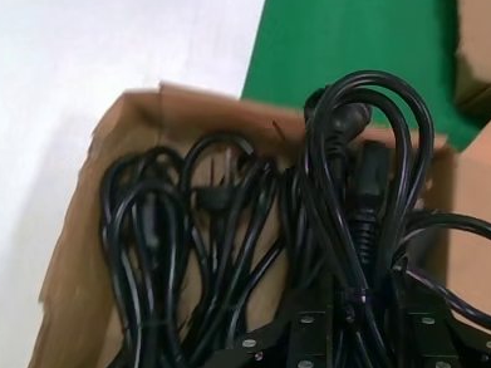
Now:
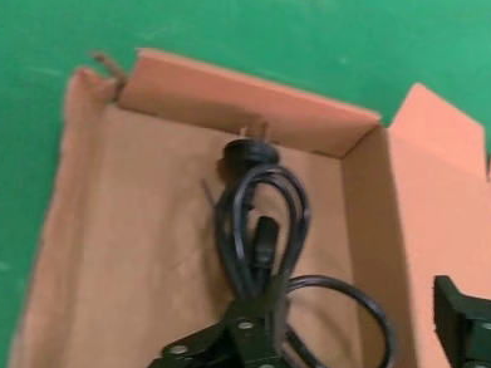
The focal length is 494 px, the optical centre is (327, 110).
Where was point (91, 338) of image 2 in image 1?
out of view
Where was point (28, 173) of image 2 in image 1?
out of view
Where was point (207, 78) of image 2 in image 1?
out of view
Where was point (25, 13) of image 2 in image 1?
out of view
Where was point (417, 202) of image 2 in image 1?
out of view
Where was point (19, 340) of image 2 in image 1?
out of view
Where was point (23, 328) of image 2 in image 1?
out of view
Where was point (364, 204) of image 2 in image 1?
out of view
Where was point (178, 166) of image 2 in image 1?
out of view
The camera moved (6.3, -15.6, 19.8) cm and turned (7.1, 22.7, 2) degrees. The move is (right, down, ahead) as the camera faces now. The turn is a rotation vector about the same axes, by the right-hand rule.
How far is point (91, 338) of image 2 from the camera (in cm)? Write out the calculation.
Match in image 1: out of view, so can't triangulate
Depth by eye ≈ 24.4 cm
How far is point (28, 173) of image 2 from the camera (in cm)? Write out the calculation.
Match in image 1: out of view, so can't triangulate
Depth by eye ≈ 26.4 cm
